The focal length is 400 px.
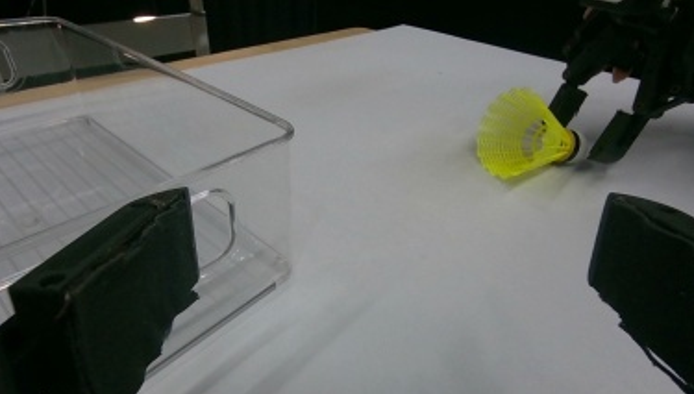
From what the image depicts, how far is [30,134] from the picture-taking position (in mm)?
297

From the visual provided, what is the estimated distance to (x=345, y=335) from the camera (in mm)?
176

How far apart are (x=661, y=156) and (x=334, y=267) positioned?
1.044 feet

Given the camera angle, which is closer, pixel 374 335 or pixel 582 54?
pixel 374 335

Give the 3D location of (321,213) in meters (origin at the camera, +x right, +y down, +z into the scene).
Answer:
(-0.015, 0.010, 0.244)

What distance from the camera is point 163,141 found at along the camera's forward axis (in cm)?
24.7

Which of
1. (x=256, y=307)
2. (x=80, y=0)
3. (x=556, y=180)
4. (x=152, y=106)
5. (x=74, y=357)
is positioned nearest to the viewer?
(x=74, y=357)

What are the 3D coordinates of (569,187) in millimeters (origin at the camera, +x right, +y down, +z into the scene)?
(162, -7, 288)

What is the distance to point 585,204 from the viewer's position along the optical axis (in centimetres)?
27.1

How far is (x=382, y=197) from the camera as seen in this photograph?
0.862ft

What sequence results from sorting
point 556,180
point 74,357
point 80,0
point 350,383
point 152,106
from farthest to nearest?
1. point 80,0
2. point 556,180
3. point 152,106
4. point 350,383
5. point 74,357

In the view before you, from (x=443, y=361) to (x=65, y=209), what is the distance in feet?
0.717

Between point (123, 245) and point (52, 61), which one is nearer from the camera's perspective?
point (123, 245)

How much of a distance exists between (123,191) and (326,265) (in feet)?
0.452

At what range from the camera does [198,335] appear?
170mm

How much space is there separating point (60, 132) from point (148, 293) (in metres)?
0.301

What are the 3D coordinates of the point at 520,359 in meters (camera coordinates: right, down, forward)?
(0.075, 0.070, 0.171)

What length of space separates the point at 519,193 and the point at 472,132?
0.094 meters

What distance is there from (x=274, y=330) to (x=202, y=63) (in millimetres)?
409

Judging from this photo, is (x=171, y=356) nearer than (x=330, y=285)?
Yes

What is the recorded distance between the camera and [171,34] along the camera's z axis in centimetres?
150.7

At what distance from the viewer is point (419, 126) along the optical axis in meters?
0.357

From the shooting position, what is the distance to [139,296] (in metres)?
0.068
